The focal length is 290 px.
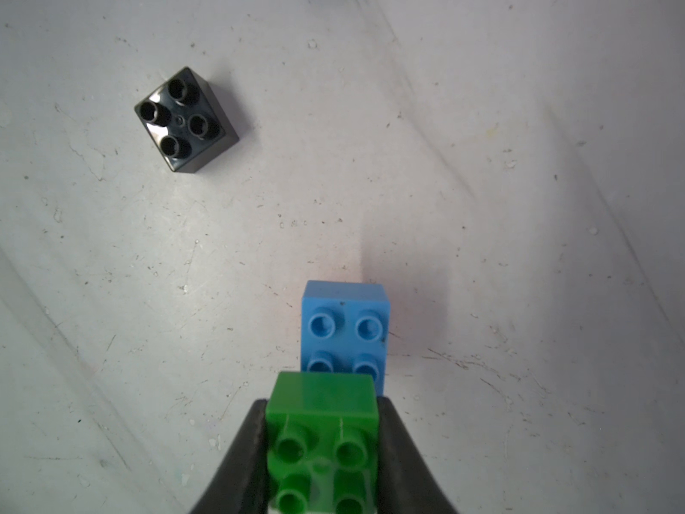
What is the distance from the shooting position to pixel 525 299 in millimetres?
167

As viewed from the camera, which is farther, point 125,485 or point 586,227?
point 125,485

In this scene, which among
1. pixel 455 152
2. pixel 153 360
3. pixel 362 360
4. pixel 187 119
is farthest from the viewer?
pixel 153 360

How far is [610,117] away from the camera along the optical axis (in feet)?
0.48

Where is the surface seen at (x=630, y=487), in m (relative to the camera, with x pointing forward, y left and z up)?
(0.195, -0.174, -0.131)

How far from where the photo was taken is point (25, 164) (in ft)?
0.47

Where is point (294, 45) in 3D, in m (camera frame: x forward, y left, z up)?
(0.136, 0.024, 0.095)

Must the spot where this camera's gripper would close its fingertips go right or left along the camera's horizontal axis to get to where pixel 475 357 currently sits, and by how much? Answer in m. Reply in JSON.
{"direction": "right", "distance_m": 0.083}

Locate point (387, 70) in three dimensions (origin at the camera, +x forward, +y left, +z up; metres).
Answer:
(0.140, -0.021, 0.083)

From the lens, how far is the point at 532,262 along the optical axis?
6.39 inches

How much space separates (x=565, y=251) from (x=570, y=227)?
1.2cm

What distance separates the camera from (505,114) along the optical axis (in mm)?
146

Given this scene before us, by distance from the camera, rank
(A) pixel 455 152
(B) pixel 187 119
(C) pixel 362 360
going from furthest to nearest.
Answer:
(A) pixel 455 152 > (B) pixel 187 119 > (C) pixel 362 360

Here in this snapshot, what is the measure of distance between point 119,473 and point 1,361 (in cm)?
10.3

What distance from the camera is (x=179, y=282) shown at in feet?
0.52

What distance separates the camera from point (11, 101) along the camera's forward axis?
0.14 m

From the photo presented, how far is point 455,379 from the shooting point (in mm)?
177

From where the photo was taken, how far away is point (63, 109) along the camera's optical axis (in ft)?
0.45

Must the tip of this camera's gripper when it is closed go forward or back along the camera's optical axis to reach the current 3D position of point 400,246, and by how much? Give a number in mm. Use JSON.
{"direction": "forward", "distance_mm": 63}

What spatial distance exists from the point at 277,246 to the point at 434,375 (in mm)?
115

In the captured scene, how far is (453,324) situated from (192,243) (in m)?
0.15

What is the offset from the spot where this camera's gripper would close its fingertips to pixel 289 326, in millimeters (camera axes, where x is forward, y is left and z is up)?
(71, 24, 11)

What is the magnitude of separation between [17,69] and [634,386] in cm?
37.1

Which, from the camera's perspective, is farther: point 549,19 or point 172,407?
point 172,407

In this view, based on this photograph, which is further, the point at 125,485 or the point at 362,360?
the point at 125,485

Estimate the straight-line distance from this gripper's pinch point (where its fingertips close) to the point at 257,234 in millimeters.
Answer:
93

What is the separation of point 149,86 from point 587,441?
308 mm
